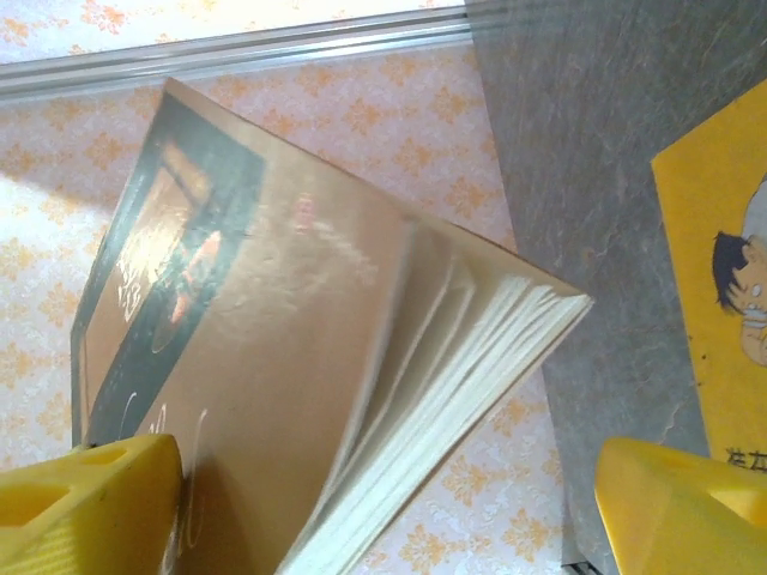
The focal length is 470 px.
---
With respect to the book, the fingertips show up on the left side of the frame.
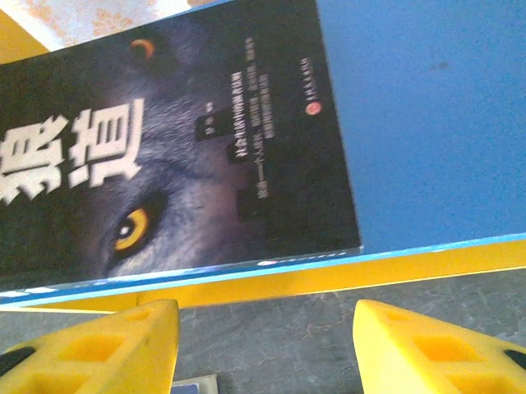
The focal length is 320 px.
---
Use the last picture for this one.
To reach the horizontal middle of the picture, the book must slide right.
